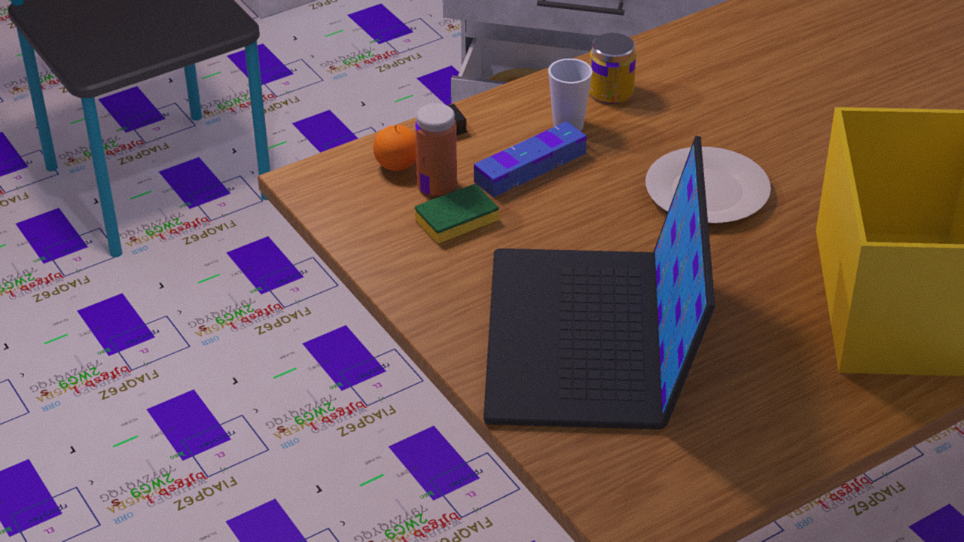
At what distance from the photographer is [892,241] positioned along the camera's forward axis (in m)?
2.524

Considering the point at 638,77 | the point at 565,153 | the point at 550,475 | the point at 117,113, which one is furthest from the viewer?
the point at 117,113

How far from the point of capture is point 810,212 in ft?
8.464

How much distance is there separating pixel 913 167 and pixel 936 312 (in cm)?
29.3

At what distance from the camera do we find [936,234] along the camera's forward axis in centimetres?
253.3

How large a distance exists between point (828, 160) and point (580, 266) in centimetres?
37.9

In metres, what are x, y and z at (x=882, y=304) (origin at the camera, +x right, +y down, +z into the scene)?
(0.514, 0.043, 2.239)

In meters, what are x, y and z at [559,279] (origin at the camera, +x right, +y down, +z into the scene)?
(0.109, 0.012, 2.449)

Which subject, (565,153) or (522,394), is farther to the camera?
(565,153)

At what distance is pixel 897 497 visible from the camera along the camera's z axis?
10.982ft

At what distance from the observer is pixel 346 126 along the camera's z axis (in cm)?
427.9

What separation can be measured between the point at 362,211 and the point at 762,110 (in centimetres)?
67.5

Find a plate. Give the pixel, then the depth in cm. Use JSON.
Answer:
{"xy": [724, 182], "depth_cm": 263.0}

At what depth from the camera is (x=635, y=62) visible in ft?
9.072

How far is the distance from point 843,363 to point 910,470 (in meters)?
1.179

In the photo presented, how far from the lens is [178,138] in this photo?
4.247 m

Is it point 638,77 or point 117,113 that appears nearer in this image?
point 638,77

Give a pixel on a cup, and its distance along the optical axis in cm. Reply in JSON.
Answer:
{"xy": [569, 91], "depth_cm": 266.8}

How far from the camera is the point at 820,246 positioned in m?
2.502
